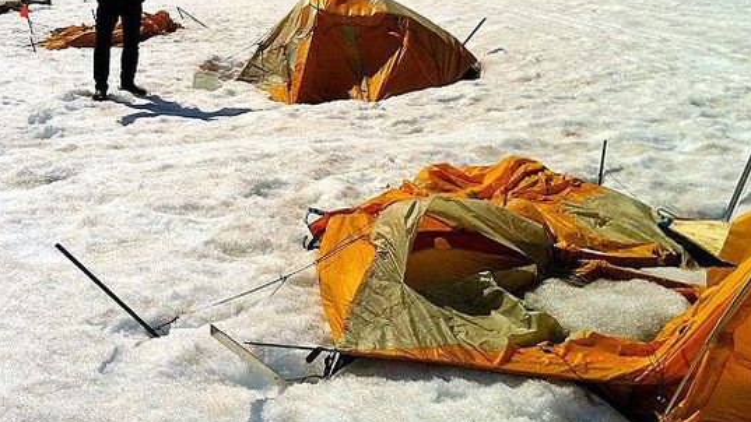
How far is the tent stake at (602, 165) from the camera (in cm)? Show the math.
Endpoints: (604, 139), (600, 185)
Physical span: about 34.6 cm
Apparent span = sqrt((604 - 600)^2 + (185 - 139)^2) = 46 px
Focal length: about 760 px
Depth = focal length * physical span / apparent span = 760 * 34.6 / 46 = 571.7 cm
